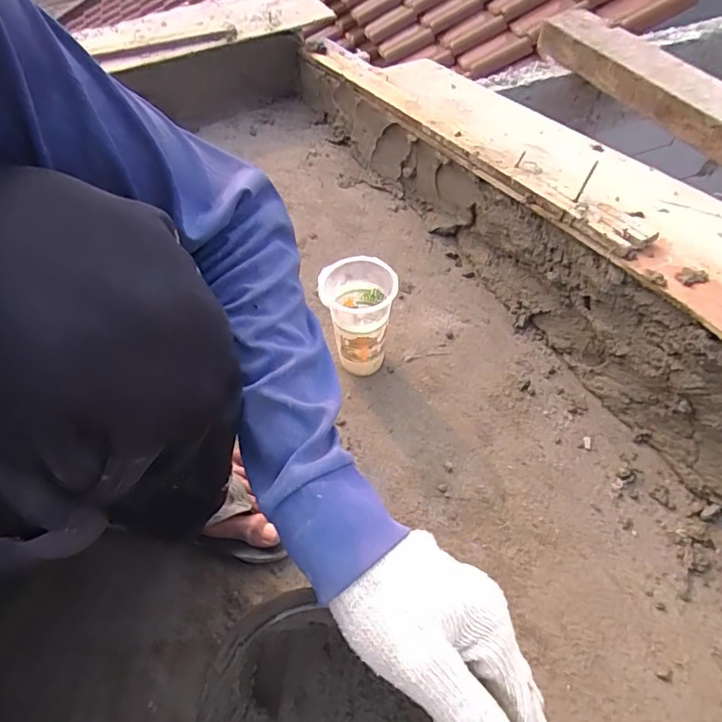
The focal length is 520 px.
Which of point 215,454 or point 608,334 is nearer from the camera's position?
point 215,454

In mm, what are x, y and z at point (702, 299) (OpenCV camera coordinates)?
(348, -63, 527)

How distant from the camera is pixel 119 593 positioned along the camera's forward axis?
54.3cm

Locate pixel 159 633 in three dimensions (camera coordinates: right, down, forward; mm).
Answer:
(-206, 279, 530)

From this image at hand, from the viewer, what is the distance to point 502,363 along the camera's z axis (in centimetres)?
71.2

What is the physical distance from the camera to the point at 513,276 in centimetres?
75.6

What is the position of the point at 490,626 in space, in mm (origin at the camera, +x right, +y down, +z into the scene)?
(69, 142, 277)

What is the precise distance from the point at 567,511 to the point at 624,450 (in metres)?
0.112

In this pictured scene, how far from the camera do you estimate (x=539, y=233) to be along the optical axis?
673 millimetres

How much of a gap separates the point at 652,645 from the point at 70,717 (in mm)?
564

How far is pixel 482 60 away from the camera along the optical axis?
2290 mm

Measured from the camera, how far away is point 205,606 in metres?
0.545

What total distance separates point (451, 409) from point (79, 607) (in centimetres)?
47.4

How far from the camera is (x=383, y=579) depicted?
0.892ft

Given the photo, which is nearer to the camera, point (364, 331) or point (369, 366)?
point (364, 331)

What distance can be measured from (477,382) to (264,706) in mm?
450

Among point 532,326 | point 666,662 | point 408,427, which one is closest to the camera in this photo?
point 666,662

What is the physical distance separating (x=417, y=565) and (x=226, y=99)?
1062 millimetres

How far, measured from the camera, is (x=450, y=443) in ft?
2.139

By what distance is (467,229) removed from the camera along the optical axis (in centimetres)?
81.4

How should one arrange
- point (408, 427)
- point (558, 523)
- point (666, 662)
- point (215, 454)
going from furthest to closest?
point (408, 427) → point (558, 523) → point (666, 662) → point (215, 454)

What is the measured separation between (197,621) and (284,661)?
0.510 ft
